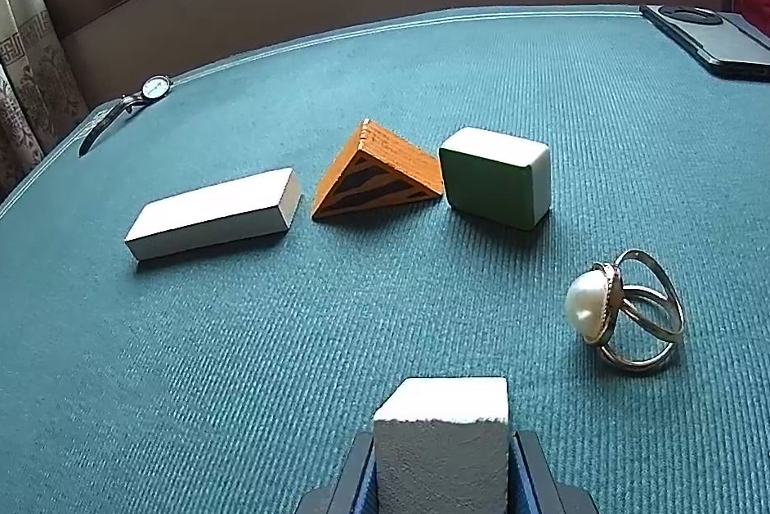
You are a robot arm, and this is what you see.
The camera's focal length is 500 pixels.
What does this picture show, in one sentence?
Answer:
It shows a gripper holding a pale block above a teal cloth surface with several toy-like blocks, a ring, a watch and a dark phone-like device on it.
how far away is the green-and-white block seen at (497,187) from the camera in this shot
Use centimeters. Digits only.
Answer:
18.4
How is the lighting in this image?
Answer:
The light is soft and uneven, with bright tops on the white blocks and darker sides facing the camera.
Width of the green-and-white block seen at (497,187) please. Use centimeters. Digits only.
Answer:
4.4
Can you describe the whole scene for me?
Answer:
A gripper holds a pale block over a surface covered in ribbed teal fabric. In front of it are a long white block, an orange triangular block with dark stripes, a green-and-white block and a ring with a pearl-like bead. A wristwatch lies at the far left, and a flat dark device that looks like a phone is at the far right.
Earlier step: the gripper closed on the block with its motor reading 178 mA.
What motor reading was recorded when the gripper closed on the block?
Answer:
The motor reading was 178 mA.
